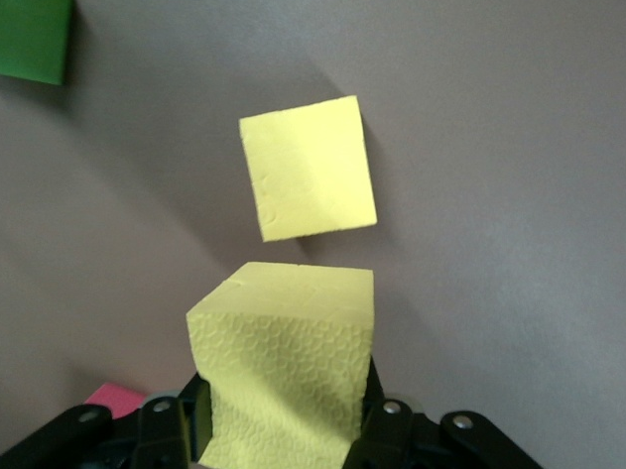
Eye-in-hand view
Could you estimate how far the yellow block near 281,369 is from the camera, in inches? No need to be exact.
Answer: around 5 inches
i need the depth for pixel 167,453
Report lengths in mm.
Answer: around 87 millimeters
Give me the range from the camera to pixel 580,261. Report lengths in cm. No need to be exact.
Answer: around 24 centimeters
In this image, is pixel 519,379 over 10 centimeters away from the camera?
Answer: yes
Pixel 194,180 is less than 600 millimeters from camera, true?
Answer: yes
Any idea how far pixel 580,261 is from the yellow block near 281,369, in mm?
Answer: around 216 millimeters
